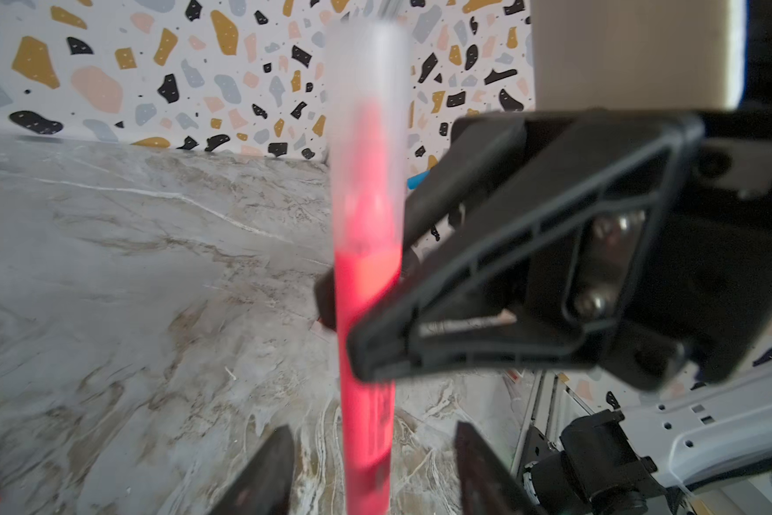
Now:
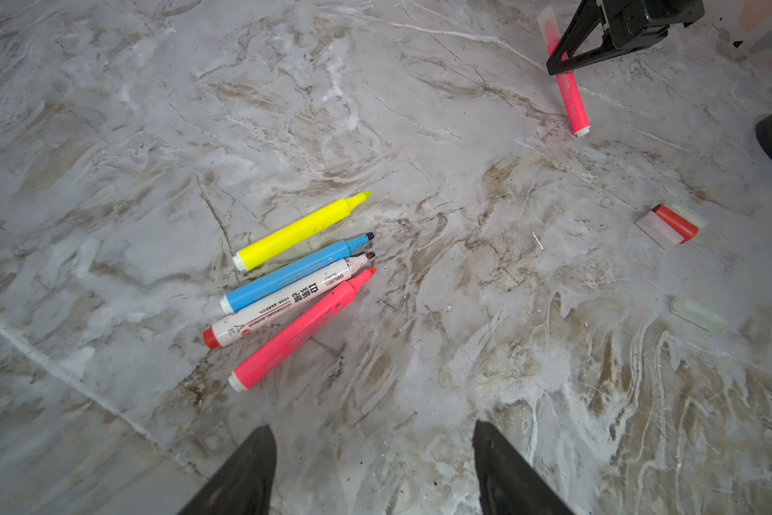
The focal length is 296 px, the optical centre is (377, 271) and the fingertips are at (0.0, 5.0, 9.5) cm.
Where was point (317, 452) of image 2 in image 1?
out of view
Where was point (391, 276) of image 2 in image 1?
[33, 492]
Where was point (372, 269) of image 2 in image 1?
out of view
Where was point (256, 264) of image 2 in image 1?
out of view
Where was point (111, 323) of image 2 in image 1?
out of view
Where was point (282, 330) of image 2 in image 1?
out of view
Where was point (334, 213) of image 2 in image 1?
out of view
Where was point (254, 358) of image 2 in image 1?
out of view
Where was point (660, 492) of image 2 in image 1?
out of view
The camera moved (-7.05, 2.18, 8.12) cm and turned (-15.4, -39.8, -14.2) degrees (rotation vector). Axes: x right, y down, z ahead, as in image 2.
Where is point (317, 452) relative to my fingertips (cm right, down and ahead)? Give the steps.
Match in image 1: out of view, so can't triangulate
Depth by eye ≈ 18.6 cm
Right of the camera ≈ -3.8 cm
Down from the camera ≈ 10.7 cm
Offset = (right, down, depth) - fingertips = (-3.8, 10.7, 18.6) - (0.0, 5.0, 9.5) = (-3.8, 5.7, 9.1) cm
Between the fingers? no
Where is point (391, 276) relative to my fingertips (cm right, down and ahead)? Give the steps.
Match in image 1: (33, 492)
Lens distortion: small
Without the rotation = (33, 492) rotated by (15.4, 39.8, 14.2) degrees = (323, 302)
Disparity in x = 323 - 391 = -68 px
Pixels from centre = 323 - 377 = -54 px
Depth = (focal length * move right - pixels from centre * move ahead) / disparity = (296 * (-7.05) - (-54) * 8.12) / (-68) = (-2086.8 - (-438.48)) / (-68) = -1648.32 / (-68) = 24.2 cm
Right of the camera = (x - centre x) * depth / focal length = (391 - 377) * 24.2 / 296 = 1.1 cm
Down from the camera = (y - centre y) * depth / focal length = (276 - 271) * 24.2 / 296 = 0.4 cm
Offset = (right, down, depth) - fingertips = (1.1, 0.4, 24.2) - (0.0, 5.0, 9.5) = (1.1, -4.6, 14.7) cm
Between the fingers? no
